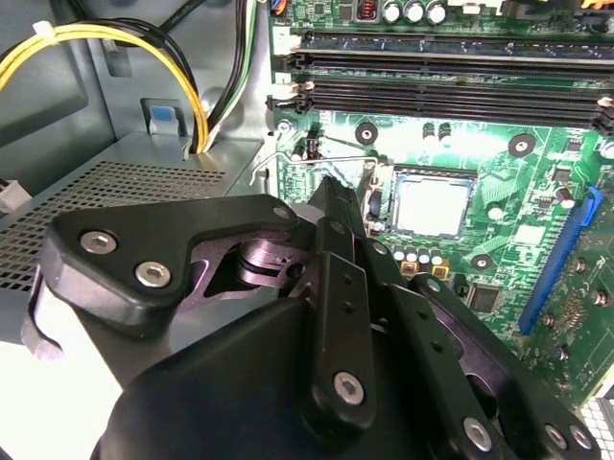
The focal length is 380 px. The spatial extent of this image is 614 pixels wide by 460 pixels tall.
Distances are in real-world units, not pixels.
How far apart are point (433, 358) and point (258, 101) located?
6.64 inches

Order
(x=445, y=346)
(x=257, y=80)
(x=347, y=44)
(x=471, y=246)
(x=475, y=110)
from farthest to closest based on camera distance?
(x=471, y=246) → (x=257, y=80) → (x=475, y=110) → (x=347, y=44) → (x=445, y=346)

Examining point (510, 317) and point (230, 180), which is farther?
point (510, 317)

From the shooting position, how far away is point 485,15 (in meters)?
0.156

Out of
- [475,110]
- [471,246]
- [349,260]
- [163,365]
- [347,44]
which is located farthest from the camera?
[471,246]

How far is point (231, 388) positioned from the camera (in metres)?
0.062

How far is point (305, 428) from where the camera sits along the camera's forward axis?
6.1 centimetres

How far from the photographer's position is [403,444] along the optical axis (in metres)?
0.067

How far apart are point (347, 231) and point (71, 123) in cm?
17.4

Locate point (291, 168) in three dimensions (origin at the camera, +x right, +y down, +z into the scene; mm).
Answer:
(-9, -34, 217)

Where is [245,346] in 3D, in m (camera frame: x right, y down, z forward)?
(-0.011, 0.022, 0.071)

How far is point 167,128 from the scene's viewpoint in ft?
0.748

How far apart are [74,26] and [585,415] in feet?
1.124

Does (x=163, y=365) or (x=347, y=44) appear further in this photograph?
(x=347, y=44)

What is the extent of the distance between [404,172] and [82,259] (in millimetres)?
166

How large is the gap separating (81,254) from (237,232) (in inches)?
1.49

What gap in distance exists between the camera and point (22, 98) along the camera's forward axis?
0.173 meters

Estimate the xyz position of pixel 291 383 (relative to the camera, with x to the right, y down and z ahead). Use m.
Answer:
(-0.003, 0.028, 0.068)

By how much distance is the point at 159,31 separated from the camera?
0.147 metres

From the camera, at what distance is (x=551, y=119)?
0.556 feet

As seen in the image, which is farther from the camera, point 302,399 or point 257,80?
point 257,80

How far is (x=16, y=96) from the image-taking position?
17.0 cm

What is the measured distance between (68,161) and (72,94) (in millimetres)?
36
